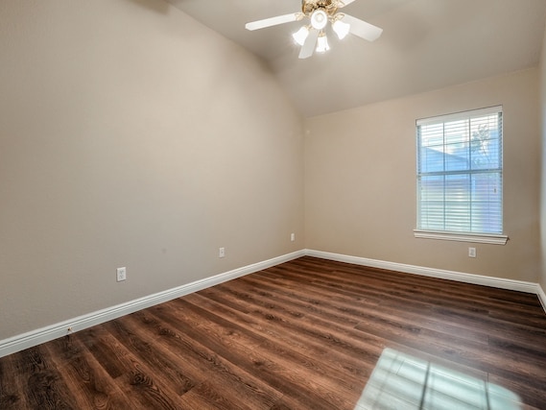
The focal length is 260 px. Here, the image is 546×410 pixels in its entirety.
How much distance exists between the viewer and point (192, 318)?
7.80 feet

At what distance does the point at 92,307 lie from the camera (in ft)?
7.54

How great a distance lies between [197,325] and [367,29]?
2.76 metres

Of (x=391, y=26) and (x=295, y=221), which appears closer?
(x=391, y=26)

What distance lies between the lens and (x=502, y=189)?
2.90 m

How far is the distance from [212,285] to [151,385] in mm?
1660

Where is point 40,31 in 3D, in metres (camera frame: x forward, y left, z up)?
(2.01, 1.70, 1.28)

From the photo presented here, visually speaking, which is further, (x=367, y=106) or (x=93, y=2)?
(x=367, y=106)

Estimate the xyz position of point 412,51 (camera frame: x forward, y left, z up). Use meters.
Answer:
(2.96, -1.61, 1.77)

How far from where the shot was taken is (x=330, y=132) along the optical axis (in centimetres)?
427

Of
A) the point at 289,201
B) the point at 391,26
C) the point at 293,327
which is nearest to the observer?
the point at 293,327

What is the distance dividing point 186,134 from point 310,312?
225cm

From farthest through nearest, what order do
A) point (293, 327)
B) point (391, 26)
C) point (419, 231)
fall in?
1. point (419, 231)
2. point (391, 26)
3. point (293, 327)

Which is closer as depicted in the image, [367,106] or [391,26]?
[391,26]

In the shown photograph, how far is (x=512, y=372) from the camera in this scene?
1541 mm

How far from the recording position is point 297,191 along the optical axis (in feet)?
14.8

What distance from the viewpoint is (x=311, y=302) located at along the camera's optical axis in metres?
2.67

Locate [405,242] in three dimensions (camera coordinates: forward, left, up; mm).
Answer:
(3571, -1840, -519)

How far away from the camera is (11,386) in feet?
5.20

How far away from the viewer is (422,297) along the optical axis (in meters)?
2.72

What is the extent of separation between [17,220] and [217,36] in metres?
2.70

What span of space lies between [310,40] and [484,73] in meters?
2.19

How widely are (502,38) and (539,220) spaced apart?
1895mm
